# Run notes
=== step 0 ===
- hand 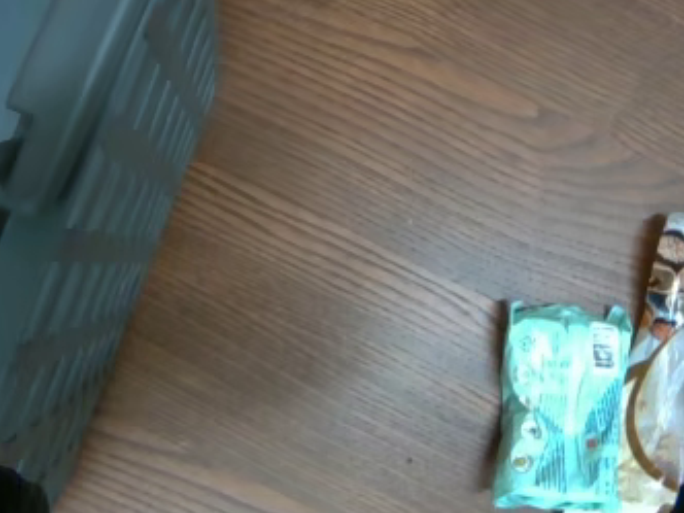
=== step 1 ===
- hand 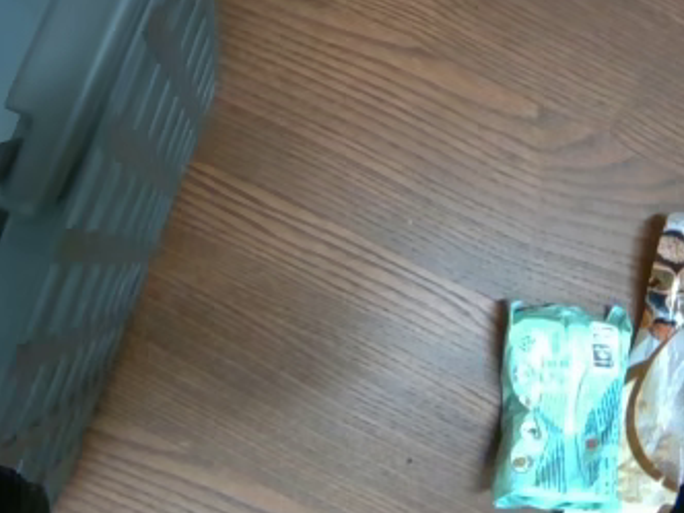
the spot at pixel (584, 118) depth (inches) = 16.4
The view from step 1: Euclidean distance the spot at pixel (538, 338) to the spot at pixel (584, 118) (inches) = 5.6
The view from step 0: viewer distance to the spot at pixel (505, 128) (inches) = 16.4
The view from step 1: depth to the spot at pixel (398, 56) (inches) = 16.3
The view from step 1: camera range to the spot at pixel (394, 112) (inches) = 16.3
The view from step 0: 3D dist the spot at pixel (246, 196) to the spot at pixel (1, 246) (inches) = 9.8
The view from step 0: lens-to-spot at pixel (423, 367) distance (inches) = 16.1
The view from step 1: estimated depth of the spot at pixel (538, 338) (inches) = 15.2
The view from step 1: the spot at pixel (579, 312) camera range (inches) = 15.7
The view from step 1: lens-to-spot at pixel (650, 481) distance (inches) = 15.1
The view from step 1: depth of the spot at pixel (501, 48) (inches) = 16.4
